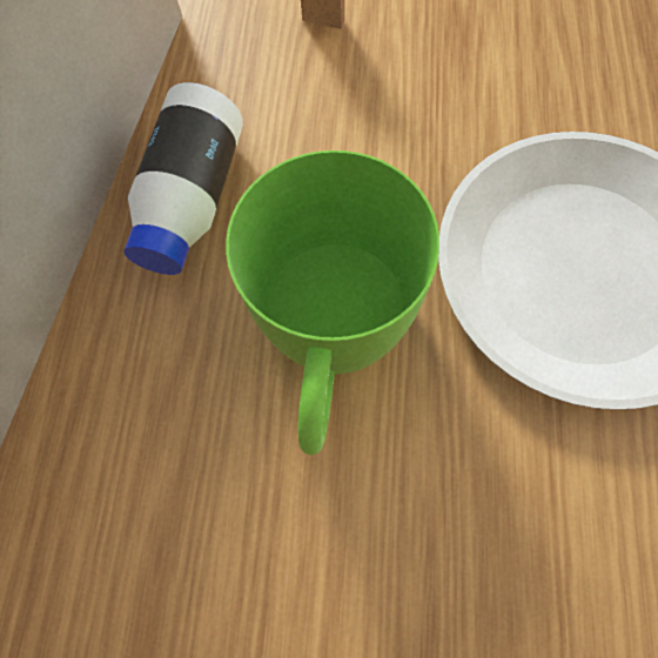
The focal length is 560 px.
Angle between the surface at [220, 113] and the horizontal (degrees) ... 46
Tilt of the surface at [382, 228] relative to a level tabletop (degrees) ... 83
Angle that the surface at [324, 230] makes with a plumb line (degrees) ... 9
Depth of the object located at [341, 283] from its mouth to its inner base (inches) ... 2.8
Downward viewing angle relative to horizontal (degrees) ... 70
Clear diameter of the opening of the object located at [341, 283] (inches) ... 3.3
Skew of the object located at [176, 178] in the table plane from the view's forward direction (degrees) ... 16
